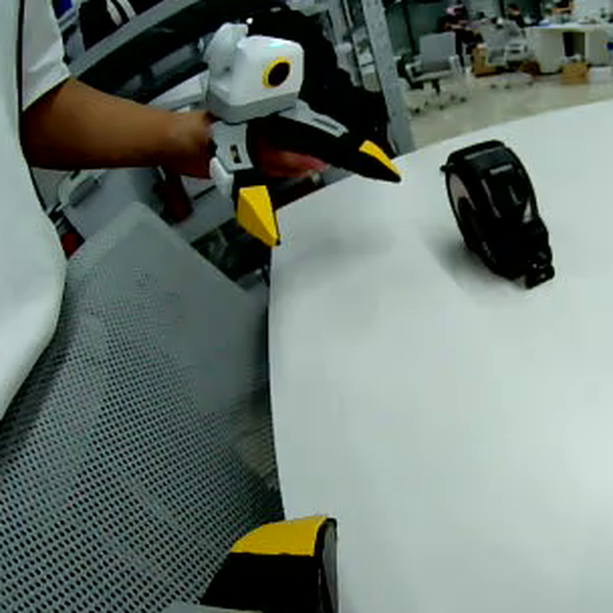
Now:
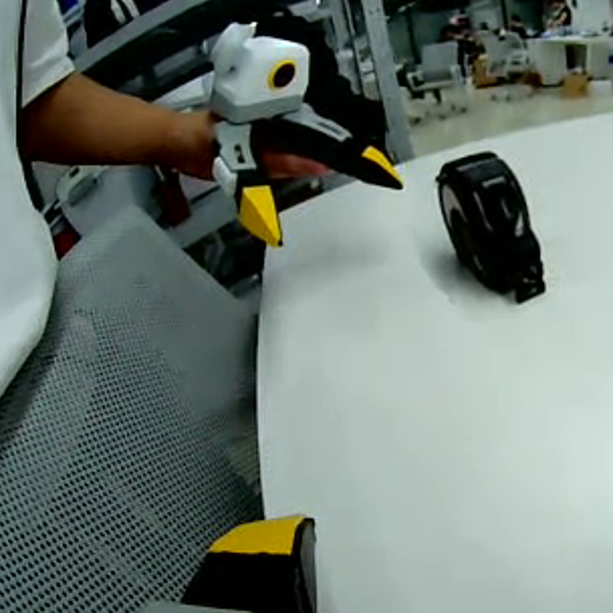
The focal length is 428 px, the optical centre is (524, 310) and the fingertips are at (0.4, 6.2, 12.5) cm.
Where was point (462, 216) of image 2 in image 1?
[471, 204]
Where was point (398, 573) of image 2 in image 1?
[413, 567]
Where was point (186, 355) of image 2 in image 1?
[196, 351]
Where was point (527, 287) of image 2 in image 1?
[536, 272]
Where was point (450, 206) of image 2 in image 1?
[458, 194]
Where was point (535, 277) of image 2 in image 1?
[544, 262]
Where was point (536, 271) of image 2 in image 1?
[545, 257]
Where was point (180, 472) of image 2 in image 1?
[191, 467]
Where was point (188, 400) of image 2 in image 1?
[200, 394]
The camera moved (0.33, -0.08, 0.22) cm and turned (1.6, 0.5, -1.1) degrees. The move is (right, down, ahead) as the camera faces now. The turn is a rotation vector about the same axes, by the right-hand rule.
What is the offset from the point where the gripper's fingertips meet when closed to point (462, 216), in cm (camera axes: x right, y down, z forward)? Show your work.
Match in image 1: (471, 204)
Lens distortion: small
Corrected for the turn = (471, 204) rotated by (-1.6, -0.5, 1.1) degrees = (469, 215)
Parallax in x = 469 - 462 = 7 px, too small to triangulate
Depth ~ 29.4 cm
Right of the camera = (x - centre x) * depth / focal length = (462 - 524) * 29.4 / 428 = -4.3 cm
Down from the camera = (y - centre y) * depth / focal length = (216 - 310) * 29.4 / 428 = -6.5 cm
Offset = (right, down, depth) - fingertips = (-4.3, -6.5, 29.4) - (0.4, 6.2, 12.5) = (-4.7, -12.7, 16.9) cm
Is that point where the fingertips would close? no
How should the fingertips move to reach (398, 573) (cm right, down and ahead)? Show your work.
Match in image 1: (413, 567)
Lens distortion: too large to triangulate
Depth ~ 14.5 cm
Right of the camera ~ -5.1 cm
Down from the camera ~ 10.7 cm
Offset = (right, down, depth) - fingertips = (-5.1, 10.7, 14.5) - (0.4, 6.2, 12.5) = (-5.5, 4.5, 2.0) cm
Is that point where the fingertips would close? no
